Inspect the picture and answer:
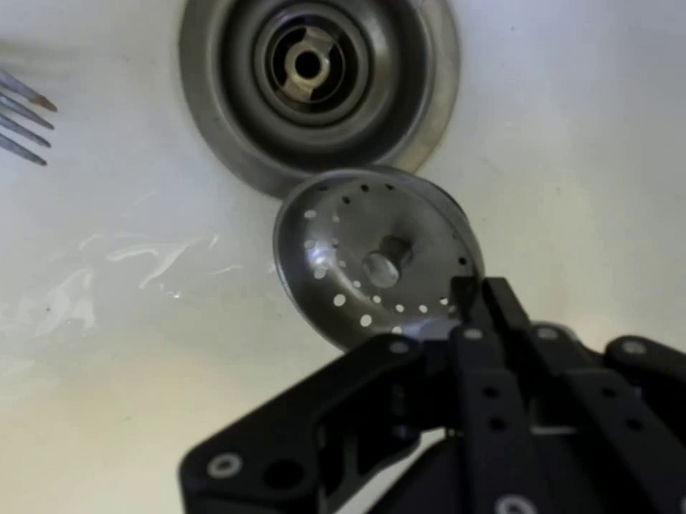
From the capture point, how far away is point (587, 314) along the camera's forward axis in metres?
0.274

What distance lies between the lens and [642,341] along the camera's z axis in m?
0.117

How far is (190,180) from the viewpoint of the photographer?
21.4cm

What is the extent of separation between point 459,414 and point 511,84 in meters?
0.178

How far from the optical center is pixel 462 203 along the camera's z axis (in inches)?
9.45

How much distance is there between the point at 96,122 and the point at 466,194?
154mm

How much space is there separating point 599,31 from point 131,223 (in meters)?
0.214

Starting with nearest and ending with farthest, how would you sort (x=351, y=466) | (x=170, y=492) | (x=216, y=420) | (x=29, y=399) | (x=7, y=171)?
1. (x=170, y=492)
2. (x=351, y=466)
3. (x=7, y=171)
4. (x=29, y=399)
5. (x=216, y=420)

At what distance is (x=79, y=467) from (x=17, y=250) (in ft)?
0.353

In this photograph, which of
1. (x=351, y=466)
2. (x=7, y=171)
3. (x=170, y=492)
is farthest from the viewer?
(x=7, y=171)

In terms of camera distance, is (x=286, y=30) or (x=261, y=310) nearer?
(x=286, y=30)

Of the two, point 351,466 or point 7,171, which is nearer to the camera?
point 351,466

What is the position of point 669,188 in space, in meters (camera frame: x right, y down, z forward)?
(0.167, -0.036, 0.258)

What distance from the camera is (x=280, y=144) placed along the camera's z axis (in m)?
0.219

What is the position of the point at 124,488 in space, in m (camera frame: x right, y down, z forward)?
(-0.105, 0.112, 0.261)

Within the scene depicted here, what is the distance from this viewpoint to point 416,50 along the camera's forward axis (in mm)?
214

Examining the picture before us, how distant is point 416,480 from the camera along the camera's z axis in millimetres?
84

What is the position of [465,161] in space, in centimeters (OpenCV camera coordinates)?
(5.5, -4.3, 23.3)

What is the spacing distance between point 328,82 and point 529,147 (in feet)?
0.315

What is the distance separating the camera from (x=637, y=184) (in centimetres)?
25.3

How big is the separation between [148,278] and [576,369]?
17.8 centimetres

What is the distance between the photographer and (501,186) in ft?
0.788

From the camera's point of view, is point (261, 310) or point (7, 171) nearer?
point (7, 171)
